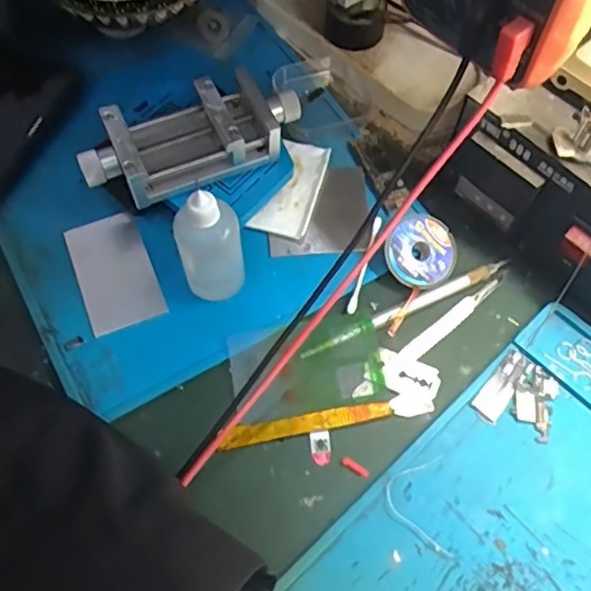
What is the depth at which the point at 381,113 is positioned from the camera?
0.43 metres

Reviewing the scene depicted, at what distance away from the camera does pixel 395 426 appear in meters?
0.33

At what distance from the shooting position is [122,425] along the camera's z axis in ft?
1.07

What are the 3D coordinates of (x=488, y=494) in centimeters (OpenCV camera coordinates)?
(10.0, 10.3, 31.1)

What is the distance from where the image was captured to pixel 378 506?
1.007 feet

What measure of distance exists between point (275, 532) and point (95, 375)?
134 mm

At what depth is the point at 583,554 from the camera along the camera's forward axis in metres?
0.30

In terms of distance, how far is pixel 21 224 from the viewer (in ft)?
1.23

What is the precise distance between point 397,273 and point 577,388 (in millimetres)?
119

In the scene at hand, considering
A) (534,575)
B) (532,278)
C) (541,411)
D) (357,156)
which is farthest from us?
(357,156)

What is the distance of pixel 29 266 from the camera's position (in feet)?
1.20

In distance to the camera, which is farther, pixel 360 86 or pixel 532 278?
pixel 360 86

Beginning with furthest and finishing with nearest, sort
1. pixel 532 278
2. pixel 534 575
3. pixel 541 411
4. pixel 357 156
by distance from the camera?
pixel 357 156 > pixel 532 278 > pixel 541 411 > pixel 534 575

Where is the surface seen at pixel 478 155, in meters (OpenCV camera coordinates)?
(0.104, -0.080, 0.341)

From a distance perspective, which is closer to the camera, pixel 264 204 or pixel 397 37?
pixel 264 204

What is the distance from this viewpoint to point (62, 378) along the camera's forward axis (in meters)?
0.34

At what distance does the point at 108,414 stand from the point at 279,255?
0.455 feet

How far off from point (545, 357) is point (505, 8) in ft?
0.64

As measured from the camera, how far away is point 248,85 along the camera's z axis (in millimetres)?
364

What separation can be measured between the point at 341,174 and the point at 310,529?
0.735 feet

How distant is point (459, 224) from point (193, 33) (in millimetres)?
239

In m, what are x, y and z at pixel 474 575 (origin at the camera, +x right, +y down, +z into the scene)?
(0.087, 0.137, 0.292)

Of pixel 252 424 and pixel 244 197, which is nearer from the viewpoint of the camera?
pixel 252 424
